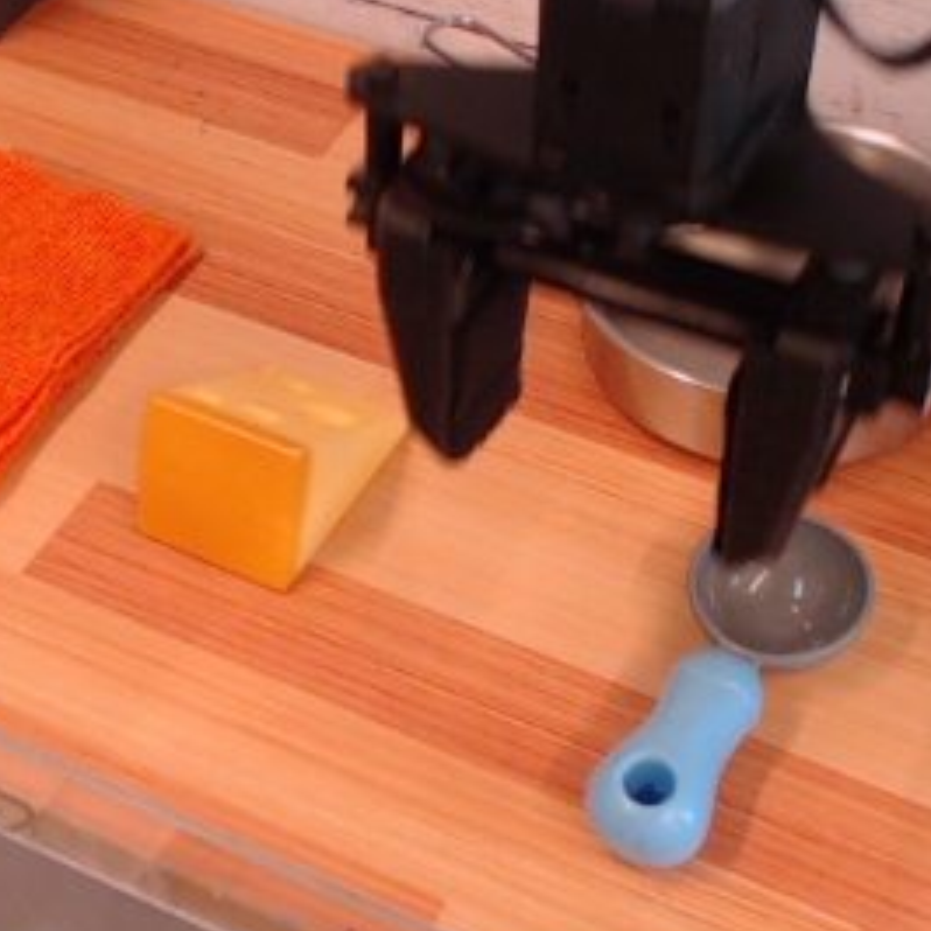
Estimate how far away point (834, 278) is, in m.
0.319
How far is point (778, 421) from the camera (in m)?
0.324
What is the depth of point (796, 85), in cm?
33.6
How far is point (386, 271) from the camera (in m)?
0.347
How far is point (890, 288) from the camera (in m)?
0.326
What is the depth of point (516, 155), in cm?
32.5
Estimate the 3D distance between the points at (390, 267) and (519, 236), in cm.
2.2
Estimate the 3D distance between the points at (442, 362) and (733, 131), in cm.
6.7
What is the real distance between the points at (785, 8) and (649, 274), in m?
0.046
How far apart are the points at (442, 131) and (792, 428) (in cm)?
7.1
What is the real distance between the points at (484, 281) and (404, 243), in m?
0.019
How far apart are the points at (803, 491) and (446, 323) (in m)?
0.063
